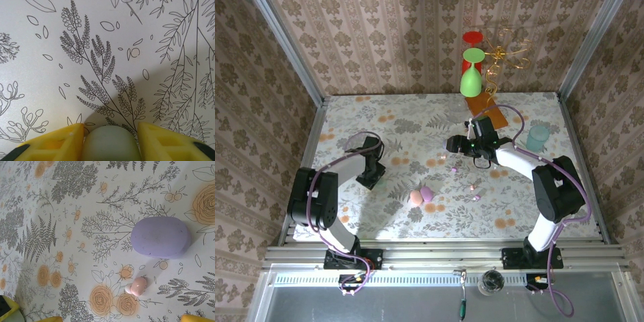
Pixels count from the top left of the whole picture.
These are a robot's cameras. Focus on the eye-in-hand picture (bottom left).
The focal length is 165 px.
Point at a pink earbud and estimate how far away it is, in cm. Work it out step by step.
Position in the image: (138, 285)
Endpoints: (129, 293), (146, 280)
Size in the image = sqrt((146 - 129)^2 + (293 - 280)^2) = 21 px
Actual size: about 2.5 cm
Depth = focal length * actual size / size in the image = 165 * 2.5 / 21 = 19.6 cm
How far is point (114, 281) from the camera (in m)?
0.21
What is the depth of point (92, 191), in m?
0.26
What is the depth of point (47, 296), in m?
0.29
